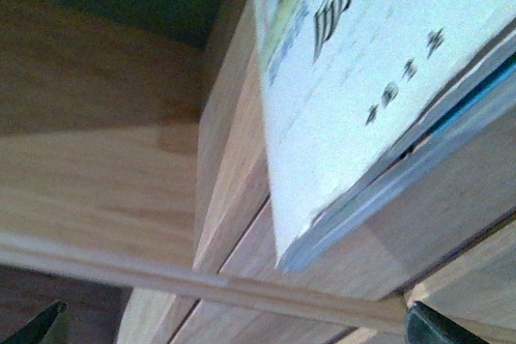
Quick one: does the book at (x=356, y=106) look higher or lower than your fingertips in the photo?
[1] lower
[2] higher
[2]
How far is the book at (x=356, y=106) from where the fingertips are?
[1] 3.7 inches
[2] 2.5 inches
[2]
